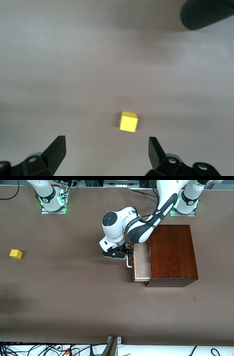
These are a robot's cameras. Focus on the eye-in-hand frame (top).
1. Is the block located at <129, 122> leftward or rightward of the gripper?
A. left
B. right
B.
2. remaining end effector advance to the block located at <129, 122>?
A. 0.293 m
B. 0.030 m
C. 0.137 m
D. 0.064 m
A.
